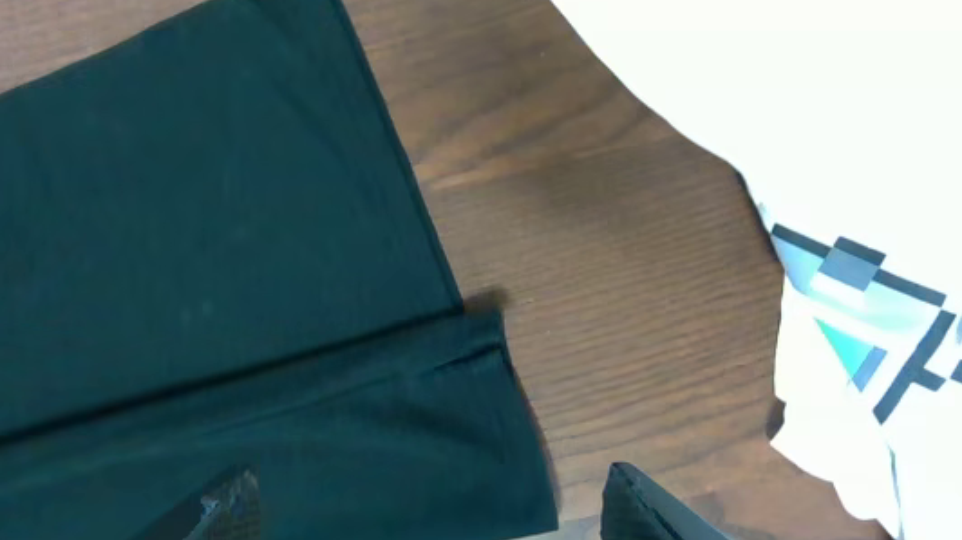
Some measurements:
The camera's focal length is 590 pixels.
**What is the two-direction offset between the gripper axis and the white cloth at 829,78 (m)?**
Right: 0.174 meters, then up: 0.052 meters.

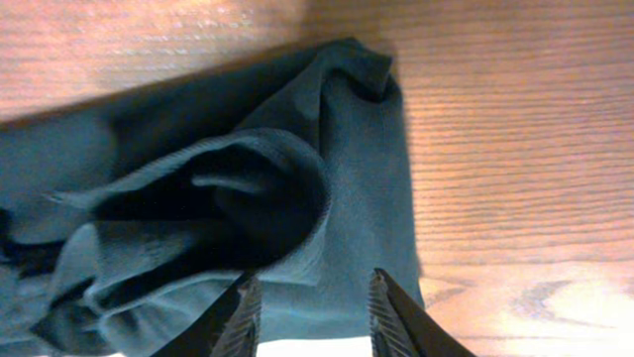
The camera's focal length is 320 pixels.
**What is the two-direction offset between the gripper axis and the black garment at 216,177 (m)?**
Left: 0.046 meters, then up: 0.008 meters.

